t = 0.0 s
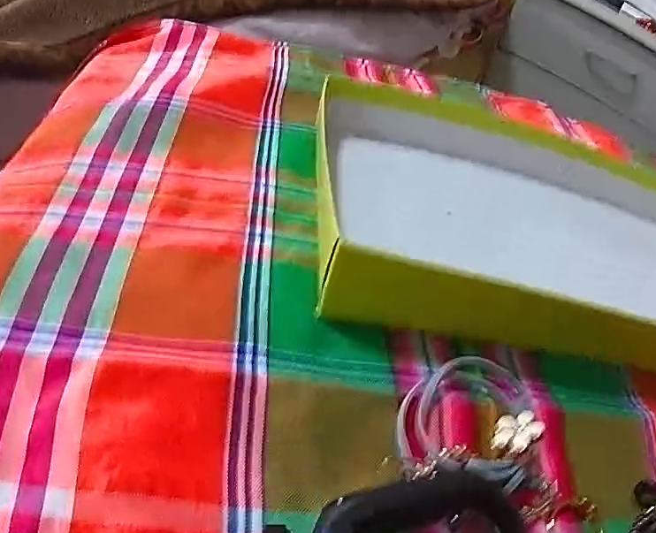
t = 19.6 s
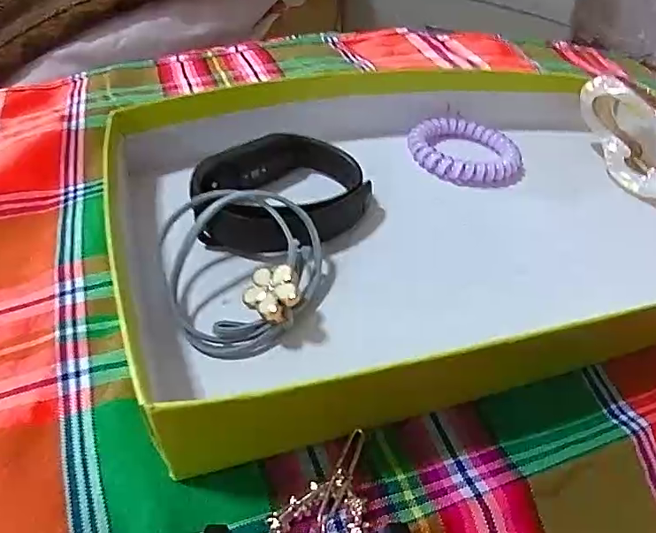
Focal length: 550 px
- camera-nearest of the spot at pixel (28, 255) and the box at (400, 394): The box at (400, 394).
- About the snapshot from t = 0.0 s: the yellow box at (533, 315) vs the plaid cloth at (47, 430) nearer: The plaid cloth.
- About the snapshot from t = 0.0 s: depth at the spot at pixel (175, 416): 5.8 in.
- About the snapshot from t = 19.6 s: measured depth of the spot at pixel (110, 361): 6.0 in.
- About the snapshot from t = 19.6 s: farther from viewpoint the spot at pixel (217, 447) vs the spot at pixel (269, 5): The spot at pixel (269, 5).
